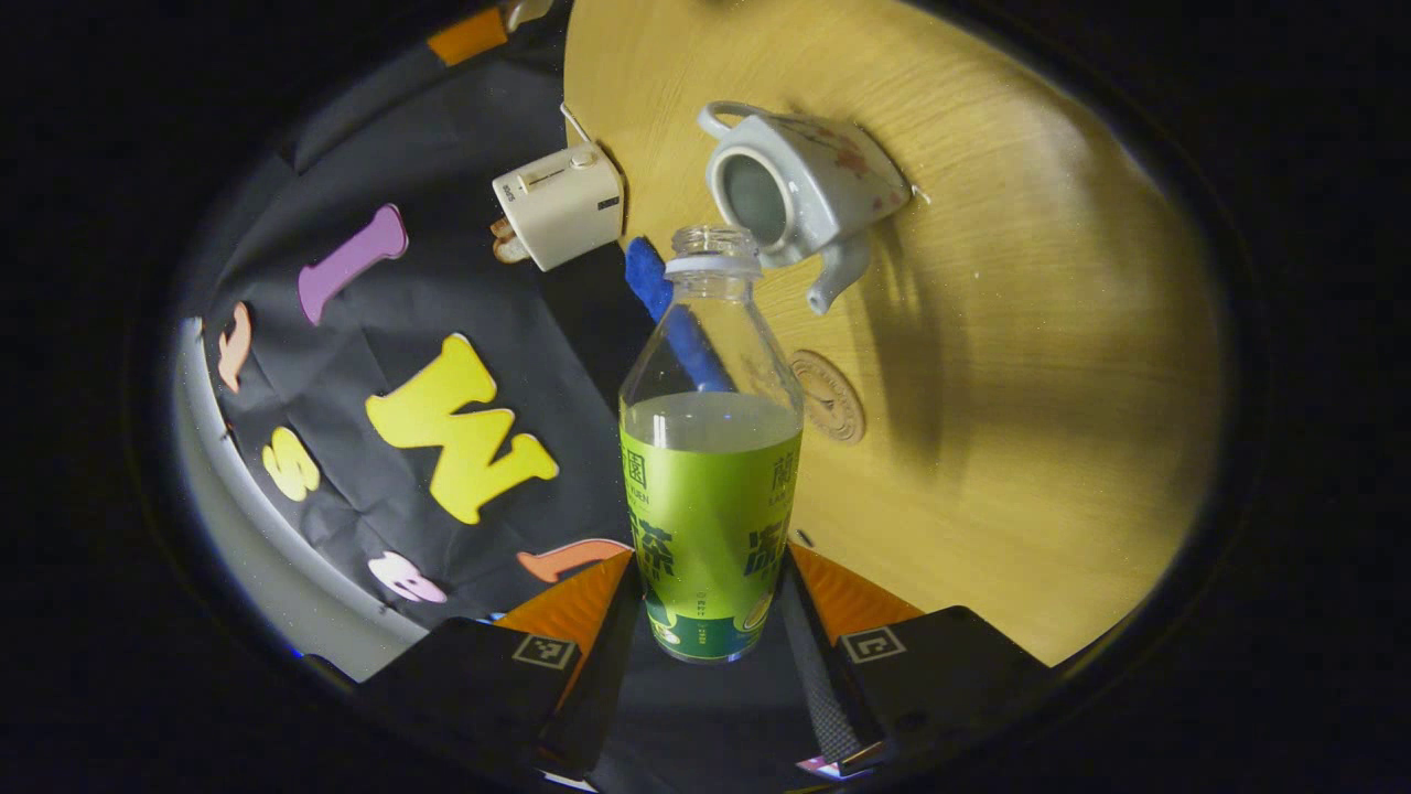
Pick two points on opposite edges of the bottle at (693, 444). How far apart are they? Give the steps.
True span: about 5.1 cm
Edges: (622, 444), (799, 444)
Apparent span = 799 - 622 = 177 px
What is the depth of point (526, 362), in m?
0.545
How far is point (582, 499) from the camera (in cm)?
62.6
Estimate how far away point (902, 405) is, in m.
0.215
